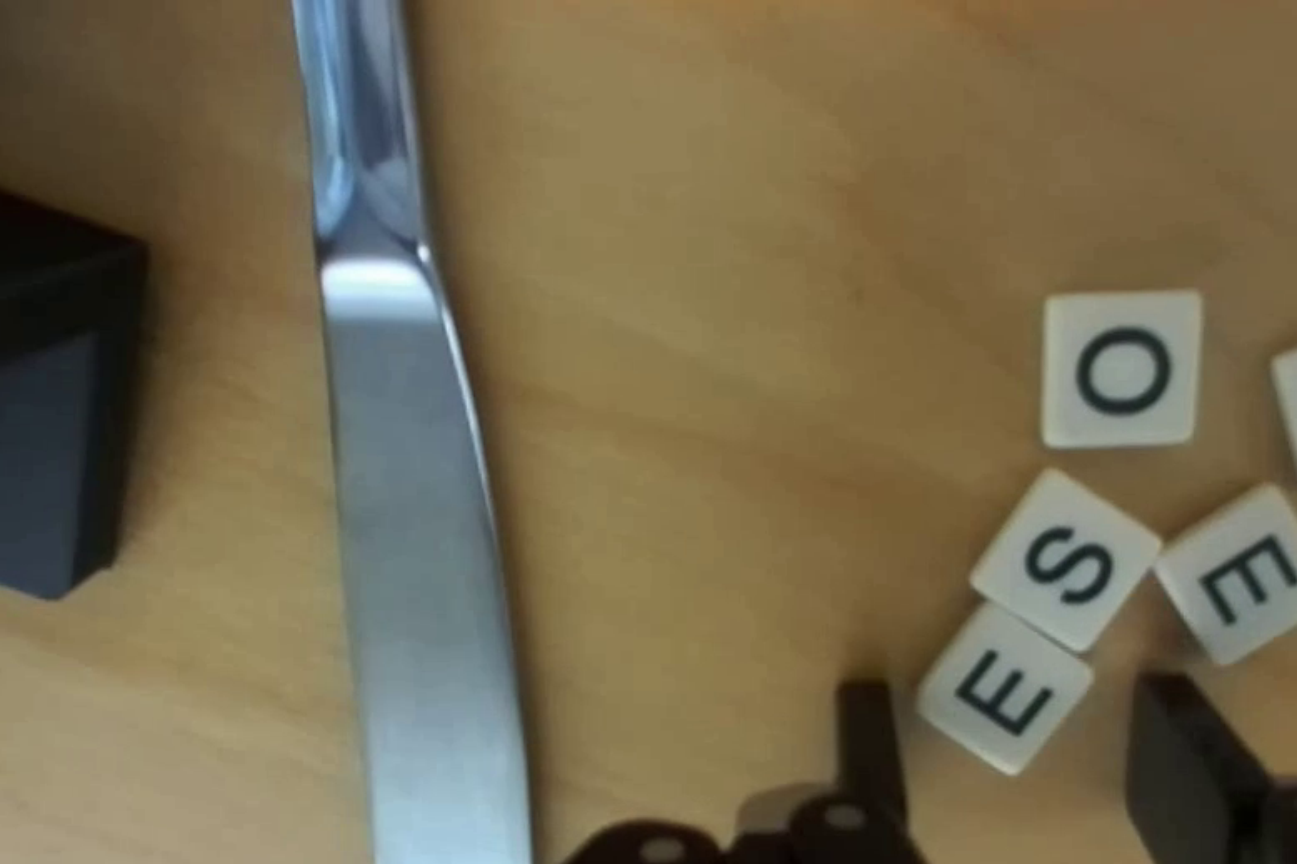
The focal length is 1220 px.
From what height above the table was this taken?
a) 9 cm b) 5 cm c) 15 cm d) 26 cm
c)
